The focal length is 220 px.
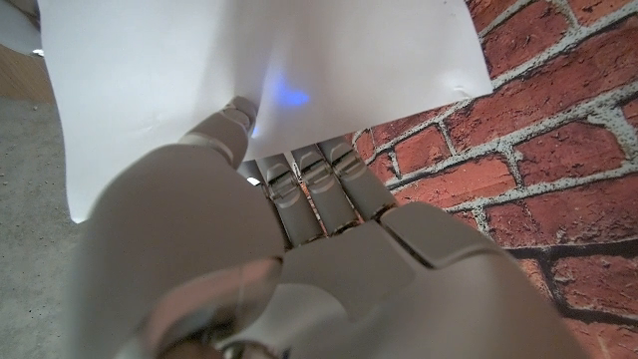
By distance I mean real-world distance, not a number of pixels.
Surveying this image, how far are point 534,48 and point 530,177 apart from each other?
0.144 meters

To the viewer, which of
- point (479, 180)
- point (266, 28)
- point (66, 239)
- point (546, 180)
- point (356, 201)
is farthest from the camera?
point (66, 239)

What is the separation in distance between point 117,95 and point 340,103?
0.477ft

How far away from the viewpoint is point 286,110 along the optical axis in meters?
0.140

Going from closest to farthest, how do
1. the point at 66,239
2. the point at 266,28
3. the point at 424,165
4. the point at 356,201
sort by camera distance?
the point at 356,201
the point at 266,28
the point at 424,165
the point at 66,239

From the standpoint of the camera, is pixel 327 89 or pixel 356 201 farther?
pixel 327 89

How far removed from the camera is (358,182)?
0.352ft

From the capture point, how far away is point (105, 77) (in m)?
0.143

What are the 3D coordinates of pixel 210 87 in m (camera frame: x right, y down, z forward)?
(-0.066, -0.057, 0.143)

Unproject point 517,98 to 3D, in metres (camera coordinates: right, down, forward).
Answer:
(0.264, -0.103, 0.288)

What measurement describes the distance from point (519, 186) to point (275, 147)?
1.111 ft

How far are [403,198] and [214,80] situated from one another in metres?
0.374

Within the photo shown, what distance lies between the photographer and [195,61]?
0.142 m

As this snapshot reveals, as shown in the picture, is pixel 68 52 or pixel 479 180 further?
pixel 479 180

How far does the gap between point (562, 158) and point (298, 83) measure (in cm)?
32.9

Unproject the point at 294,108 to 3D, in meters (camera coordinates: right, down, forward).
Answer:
(-0.012, -0.044, 0.141)

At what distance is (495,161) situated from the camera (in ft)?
1.026

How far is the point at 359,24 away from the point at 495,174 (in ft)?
0.981

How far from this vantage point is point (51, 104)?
1.726ft

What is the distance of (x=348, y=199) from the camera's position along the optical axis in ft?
0.359

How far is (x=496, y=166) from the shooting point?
1.025 ft

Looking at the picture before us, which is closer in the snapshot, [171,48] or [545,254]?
[171,48]

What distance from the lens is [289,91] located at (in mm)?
141
